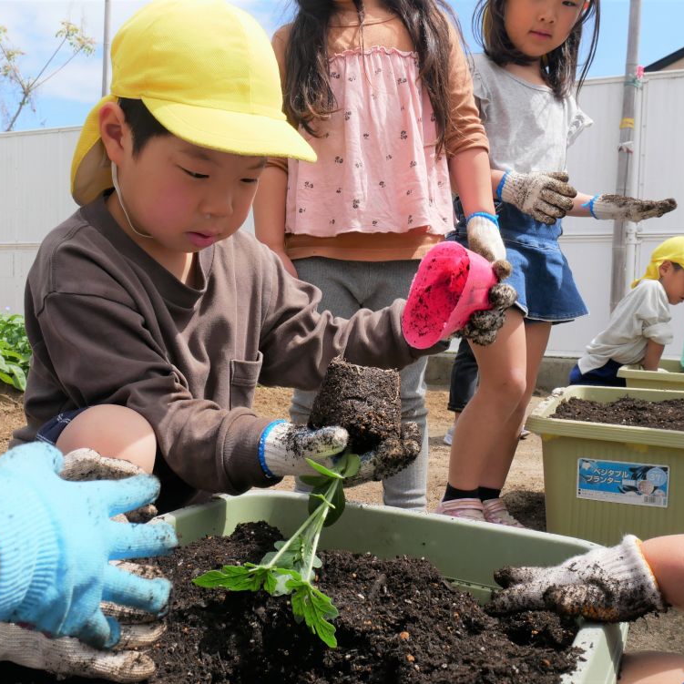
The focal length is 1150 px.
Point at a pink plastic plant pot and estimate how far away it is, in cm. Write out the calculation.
Location: (445, 293)
Edges: (410, 344), (474, 252)
Size in the image = √((474 - 410)² + (344 - 252)²) = 112 px
True size ≈ 10.4 cm
Distance = focal length · true size / size in the image = 1150 · 10.4 / 112 = 106.8 cm
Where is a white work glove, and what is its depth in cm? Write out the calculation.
Location: (585, 586)
Edges: (494, 597), (656, 582)
Size in the image = √((656 - 494)² + (597 - 582)²) = 163 px
True size ≈ 12.2 cm
Distance = focal length · true size / size in the image = 1150 · 12.2 / 163 = 86.1 cm
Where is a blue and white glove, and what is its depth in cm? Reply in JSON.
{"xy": [63, 545], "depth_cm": 70.5}
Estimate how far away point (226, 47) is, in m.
0.946
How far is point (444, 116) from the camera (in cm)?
125.7
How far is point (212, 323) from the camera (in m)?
1.042
